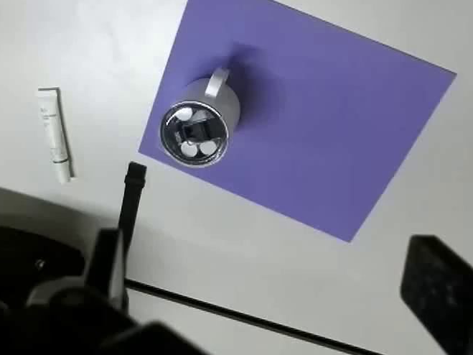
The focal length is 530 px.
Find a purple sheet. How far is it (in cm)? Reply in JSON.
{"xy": [338, 95], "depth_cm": 65.5}
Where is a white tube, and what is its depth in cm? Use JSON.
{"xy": [47, 93], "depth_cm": 75.7}
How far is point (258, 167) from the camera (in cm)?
72.9
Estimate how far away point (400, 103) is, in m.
0.64
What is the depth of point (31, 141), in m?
0.81
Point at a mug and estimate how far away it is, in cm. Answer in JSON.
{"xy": [201, 118], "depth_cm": 62.3}
